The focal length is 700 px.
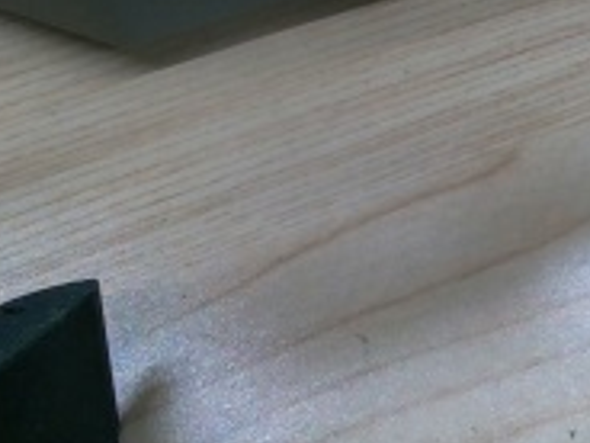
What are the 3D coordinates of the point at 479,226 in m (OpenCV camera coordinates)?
(0.030, 0.001, 0.110)

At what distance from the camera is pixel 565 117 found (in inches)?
4.67

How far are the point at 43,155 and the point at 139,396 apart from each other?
0.048 metres

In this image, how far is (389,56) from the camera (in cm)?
12.9

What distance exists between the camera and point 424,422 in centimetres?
9.5

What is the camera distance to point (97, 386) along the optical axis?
0.273ft

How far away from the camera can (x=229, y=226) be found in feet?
0.375

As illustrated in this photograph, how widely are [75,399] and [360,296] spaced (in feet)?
0.146

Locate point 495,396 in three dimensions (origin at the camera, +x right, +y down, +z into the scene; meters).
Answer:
(0.029, 0.025, 0.095)

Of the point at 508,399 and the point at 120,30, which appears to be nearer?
the point at 508,399

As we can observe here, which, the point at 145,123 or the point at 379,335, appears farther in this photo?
the point at 145,123

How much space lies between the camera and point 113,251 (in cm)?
11.4

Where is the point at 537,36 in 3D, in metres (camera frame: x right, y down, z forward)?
(0.046, -0.035, 0.129)

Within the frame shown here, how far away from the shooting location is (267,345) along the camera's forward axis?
103 millimetres

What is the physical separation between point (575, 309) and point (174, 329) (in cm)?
6.0

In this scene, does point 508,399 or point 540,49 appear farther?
point 540,49

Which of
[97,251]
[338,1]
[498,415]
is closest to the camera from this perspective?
[498,415]

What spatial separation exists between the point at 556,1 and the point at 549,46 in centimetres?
1.2

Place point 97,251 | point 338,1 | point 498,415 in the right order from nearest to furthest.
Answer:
1. point 498,415
2. point 97,251
3. point 338,1

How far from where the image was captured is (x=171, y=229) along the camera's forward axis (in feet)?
0.377

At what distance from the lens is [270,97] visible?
12.7 cm

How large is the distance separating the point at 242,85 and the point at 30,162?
3.8 centimetres

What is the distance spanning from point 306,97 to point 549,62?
4.5cm
